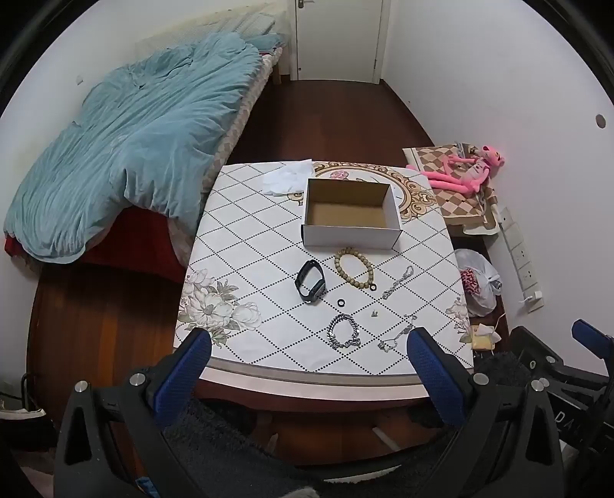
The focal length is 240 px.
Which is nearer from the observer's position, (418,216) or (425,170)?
(418,216)

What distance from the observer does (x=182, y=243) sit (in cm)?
53.3

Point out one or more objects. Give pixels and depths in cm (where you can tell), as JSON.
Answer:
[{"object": "black watch", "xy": [311, 282], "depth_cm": 42.5}, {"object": "beaded bracelet", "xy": [354, 266]}, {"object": "table", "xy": [246, 249], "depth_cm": 45.8}, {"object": "blue quilt", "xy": [134, 134], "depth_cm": 40.0}, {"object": "silver chain bracelet", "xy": [344, 331]}, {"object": "pink plush toy", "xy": [464, 171], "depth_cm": 87.7}]

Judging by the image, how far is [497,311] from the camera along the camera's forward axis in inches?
30.16

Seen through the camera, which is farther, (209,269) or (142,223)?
(142,223)

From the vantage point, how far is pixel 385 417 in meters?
0.66

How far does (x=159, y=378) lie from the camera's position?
6.6cm

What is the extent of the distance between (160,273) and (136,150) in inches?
16.20

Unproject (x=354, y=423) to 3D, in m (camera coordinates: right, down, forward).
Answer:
(0.156, 0.560, 0.656)

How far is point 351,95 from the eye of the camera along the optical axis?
5.636 feet

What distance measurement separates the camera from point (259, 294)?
41.3 centimetres

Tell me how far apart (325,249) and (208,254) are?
0.24 m

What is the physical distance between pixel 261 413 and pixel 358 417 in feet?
1.08

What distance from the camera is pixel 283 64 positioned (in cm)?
172.9

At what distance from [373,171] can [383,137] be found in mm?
1068

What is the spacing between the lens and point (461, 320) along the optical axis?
38.2 cm

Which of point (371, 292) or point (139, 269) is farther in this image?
point (139, 269)

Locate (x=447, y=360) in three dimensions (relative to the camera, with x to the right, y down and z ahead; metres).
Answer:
(0.056, 0.041, 0.077)
